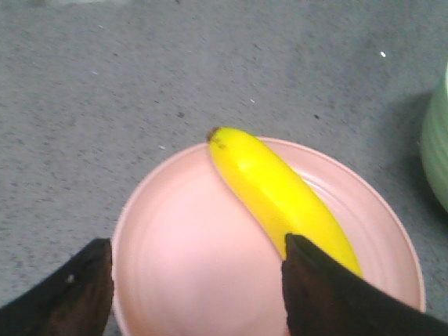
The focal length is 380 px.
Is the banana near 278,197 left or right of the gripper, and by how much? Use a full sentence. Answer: To line the gripper up with the banana near 278,197, it needs to move 5.3 cm to the right.
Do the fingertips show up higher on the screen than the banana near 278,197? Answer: No.
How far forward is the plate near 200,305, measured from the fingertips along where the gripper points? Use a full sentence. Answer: The gripper's remaining advance to be level with the plate near 200,305 is 10.8 cm.
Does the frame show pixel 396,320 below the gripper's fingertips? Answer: Yes.
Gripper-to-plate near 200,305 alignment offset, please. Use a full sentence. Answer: Relative to where the gripper currently aims, the plate near 200,305 lies 0.3 cm to the right and 9.7 cm down.
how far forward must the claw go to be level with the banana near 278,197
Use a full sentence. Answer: The axial distance from the jaws to the banana near 278,197 is 12.5 cm.
